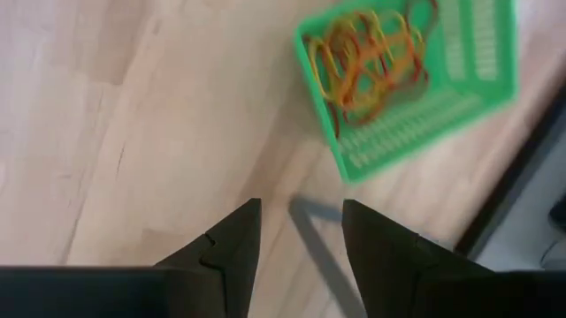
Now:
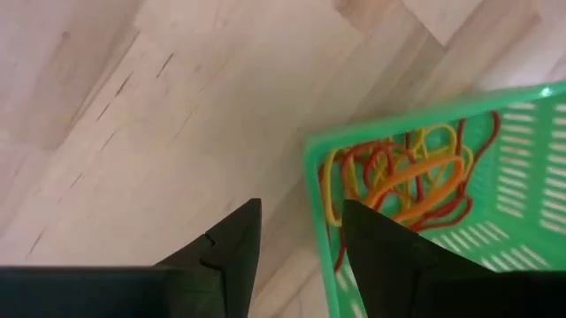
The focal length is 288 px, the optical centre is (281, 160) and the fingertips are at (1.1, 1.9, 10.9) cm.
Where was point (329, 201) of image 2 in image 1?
[319, 85]
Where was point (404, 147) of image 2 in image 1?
[365, 34]
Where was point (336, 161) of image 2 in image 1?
[317, 53]
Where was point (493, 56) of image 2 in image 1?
out of view
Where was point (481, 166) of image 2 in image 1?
[431, 43]
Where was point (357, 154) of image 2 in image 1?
[332, 45]
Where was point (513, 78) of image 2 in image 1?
out of view
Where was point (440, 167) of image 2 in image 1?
[397, 47]
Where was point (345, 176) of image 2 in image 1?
[326, 64]
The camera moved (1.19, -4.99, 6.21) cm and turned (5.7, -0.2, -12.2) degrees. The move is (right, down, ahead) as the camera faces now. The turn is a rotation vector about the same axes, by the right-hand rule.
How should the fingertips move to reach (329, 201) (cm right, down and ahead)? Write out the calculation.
Same point in image 1: (319, 85)
Lens distortion: small
With the camera's turn undone = (319, 85) rotated by (-5.7, 0.2, 12.2) degrees = (331, 124)
Disparity in y = 124 - 201 = -77 px
Pixels from centre = 124 - 160 = -36 px
Depth = (focal length × move down - pixels from centre × move ahead) / disparity = (288 × (-4.99) - (-36) × 6.21) / (-77) = (-1437.12 - (-223.56)) / (-77) = -1213.56 / (-77) = 15.8 cm
Right of the camera = (x - centre x) × depth / focal length = (329 - 281) × 15.8 / 288 = 2.6 cm
Down from the camera = (y - centre y) × depth / focal length = (201 - 160) × 15.8 / 288 = 2.2 cm
Offset = (right, down, depth) - fingertips = (2.6, 2.2, 15.8) - (1.1, 1.9, 10.9) = (1.5, 0.3, 4.9) cm
Between the fingers? no
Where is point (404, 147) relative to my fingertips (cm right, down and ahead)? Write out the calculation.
Same point in image 1: (365, 34)
Lens distortion: small
With the camera's turn undone = (365, 34) rotated by (-5.7, 0.2, 12.2) degrees = (384, 86)
Disparity in y = 86 - 147 = -61 px
Pixels from centre = 86 - 160 = -74 px
Depth = (focal length × move down - pixels from centre × move ahead) / disparity = (288 × (-4.99) - (-74) × 6.21) / (-61) = (-1437.12 - (-459.54)) / (-61) = -977.58 / (-61) = 16.0 cm
Right of the camera = (x - centre x) × depth / focal length = (404 - 281) × 16.0 / 288 = 6.8 cm
Down from the camera = (y - centre y) × depth / focal length = (147 - 160) × 16.0 / 288 = -0.7 cm
Offset = (right, down, depth) - fingertips = (6.8, -0.7, 16.0) - (1.1, 1.9, 10.9) = (5.7, -2.6, 5.1) cm
Between the fingers? no
